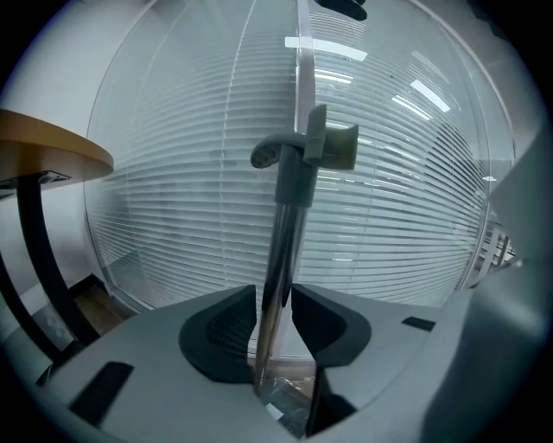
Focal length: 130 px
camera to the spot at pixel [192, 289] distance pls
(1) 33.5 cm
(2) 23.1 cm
(1)

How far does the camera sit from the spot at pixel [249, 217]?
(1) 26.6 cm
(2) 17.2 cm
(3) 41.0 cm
(1)

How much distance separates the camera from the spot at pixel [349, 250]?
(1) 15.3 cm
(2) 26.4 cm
(2)

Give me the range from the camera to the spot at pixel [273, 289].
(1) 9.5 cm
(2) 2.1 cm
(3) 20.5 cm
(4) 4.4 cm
(1)

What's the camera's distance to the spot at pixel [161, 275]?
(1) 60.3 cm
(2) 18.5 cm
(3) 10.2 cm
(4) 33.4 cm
(4)

